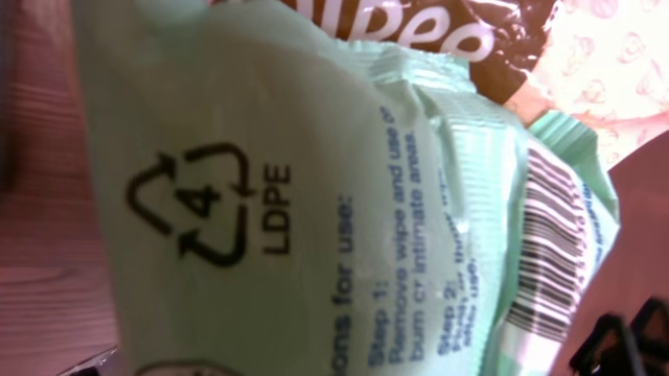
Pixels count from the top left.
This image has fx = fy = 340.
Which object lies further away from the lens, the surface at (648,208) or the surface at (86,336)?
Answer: That's the surface at (648,208).
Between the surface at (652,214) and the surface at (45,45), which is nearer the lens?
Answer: The nearer one is the surface at (45,45).
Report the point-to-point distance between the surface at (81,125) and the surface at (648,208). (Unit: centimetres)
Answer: About 99.7 centimeters.
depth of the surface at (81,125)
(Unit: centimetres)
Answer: The depth is 31.1 centimeters.
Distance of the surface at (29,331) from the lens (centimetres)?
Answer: 31.7 centimeters.
